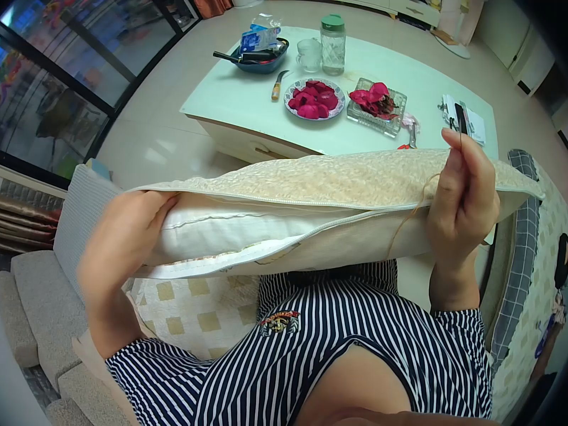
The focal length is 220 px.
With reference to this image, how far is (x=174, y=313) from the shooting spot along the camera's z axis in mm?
590

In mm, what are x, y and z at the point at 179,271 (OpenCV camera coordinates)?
(-108, 61, 202)

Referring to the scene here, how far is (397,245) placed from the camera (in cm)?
20.6

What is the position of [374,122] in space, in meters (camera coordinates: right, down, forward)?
(0.285, -0.279, 0.591)

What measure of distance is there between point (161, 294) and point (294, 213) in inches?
25.40

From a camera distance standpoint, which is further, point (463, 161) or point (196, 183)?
point (196, 183)

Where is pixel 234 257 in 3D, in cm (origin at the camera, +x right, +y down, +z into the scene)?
(-4.6, 4.2, 19.9)

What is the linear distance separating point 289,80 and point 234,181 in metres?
0.684

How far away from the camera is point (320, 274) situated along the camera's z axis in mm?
516

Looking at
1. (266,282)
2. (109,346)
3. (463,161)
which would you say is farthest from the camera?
(266,282)

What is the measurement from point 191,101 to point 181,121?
1.302 m

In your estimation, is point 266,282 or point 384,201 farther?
point 266,282

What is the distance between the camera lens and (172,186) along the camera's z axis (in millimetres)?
204

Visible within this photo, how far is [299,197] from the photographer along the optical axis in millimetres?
194

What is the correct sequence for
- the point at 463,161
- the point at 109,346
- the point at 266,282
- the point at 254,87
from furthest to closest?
1. the point at 254,87
2. the point at 266,282
3. the point at 109,346
4. the point at 463,161

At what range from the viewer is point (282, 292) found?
530mm

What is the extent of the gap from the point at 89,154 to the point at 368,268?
2345 millimetres

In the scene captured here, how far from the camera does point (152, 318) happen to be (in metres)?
0.592

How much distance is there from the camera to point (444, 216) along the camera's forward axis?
14.5 cm

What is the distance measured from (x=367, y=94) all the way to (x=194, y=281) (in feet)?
2.650

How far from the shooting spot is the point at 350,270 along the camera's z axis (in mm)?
520

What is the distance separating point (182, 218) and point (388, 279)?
1.689 ft
